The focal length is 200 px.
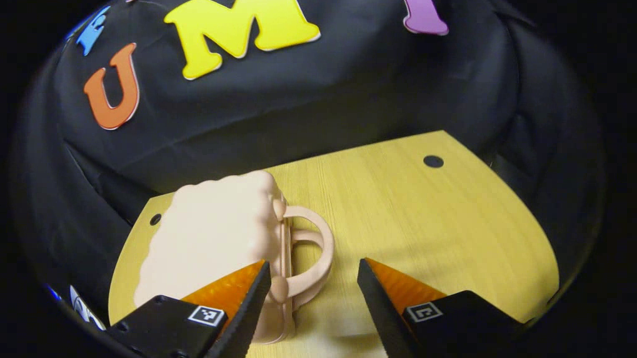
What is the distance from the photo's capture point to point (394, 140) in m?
0.53

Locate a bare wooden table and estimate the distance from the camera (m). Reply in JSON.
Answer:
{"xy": [429, 228], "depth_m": 0.307}

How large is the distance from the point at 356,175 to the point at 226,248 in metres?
0.34

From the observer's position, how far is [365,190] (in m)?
0.41

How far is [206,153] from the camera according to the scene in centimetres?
46.9

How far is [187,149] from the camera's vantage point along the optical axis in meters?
0.45

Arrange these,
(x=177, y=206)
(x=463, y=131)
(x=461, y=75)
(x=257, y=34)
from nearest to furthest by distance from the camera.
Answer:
(x=177, y=206), (x=257, y=34), (x=461, y=75), (x=463, y=131)

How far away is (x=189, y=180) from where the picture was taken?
0.53 m

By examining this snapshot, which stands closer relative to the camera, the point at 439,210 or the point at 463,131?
the point at 439,210

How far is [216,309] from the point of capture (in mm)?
68

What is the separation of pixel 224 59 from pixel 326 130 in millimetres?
313

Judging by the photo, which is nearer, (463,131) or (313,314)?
(313,314)

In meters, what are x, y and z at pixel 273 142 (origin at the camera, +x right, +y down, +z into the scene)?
(-0.113, -0.103, 0.480)

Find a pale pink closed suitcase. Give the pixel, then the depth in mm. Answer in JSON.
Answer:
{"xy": [210, 240], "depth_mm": 181}

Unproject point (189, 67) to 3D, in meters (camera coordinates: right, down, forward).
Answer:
(-0.293, -0.292, 0.311)

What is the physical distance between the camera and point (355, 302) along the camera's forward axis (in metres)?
0.24

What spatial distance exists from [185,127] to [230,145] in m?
0.14

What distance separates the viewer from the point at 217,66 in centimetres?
32.5

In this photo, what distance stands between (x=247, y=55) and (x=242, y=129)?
201mm
